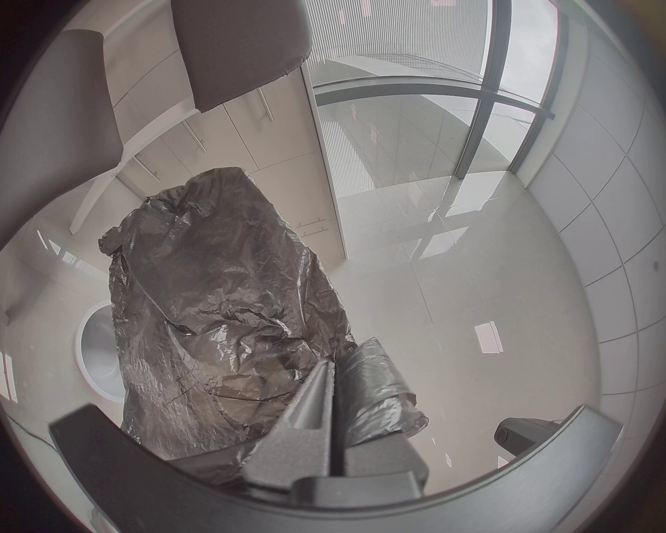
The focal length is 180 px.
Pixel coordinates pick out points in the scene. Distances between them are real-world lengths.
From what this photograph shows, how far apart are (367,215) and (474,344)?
3.820 ft

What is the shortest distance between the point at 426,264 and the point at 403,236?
264mm

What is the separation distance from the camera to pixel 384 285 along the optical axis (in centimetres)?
112.1

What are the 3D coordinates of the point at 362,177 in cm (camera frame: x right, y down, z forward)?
(23.1, -70.3, 130.8)

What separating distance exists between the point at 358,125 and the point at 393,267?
0.921m

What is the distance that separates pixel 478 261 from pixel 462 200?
1.945 feet

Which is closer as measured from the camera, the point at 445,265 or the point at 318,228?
the point at 318,228

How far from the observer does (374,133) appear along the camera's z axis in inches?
37.35

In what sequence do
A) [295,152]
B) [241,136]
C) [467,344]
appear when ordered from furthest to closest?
[467,344]
[295,152]
[241,136]

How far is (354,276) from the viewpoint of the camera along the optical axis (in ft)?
3.868

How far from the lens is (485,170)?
4.522 ft

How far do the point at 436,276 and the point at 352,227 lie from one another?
2.294 ft

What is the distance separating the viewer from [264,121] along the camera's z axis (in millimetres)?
404

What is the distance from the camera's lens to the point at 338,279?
3.908ft

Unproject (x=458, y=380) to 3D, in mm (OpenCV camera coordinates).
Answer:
(729, 658, 800)

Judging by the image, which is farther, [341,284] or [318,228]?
[341,284]

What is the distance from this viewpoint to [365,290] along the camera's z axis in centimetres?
113.0

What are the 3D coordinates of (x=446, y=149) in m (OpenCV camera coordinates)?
(0.935, -0.964, 1.151)

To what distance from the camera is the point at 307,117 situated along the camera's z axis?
0.421 meters

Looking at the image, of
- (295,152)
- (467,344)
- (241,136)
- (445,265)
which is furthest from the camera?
(445,265)

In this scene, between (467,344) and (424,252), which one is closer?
(467,344)

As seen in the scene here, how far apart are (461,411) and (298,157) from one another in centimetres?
148.7

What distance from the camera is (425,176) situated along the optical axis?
1.395m
